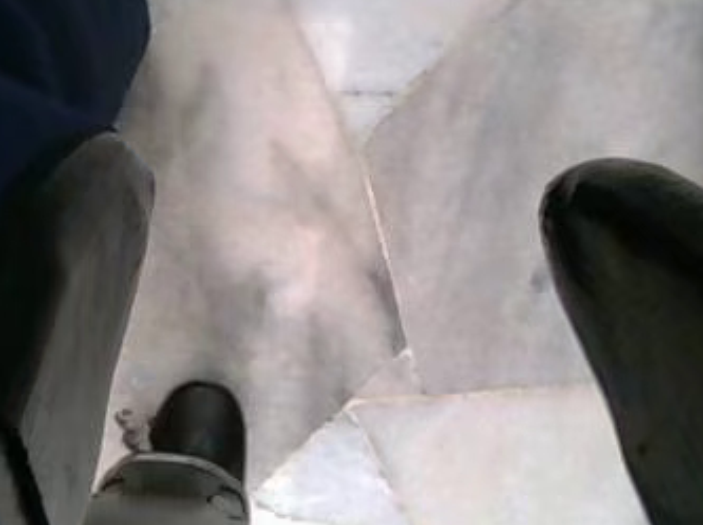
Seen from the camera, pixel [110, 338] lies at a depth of 8.6 centimeters.
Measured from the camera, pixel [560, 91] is 67.7 centimeters away.
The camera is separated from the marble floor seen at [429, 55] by 66.2 centimeters.
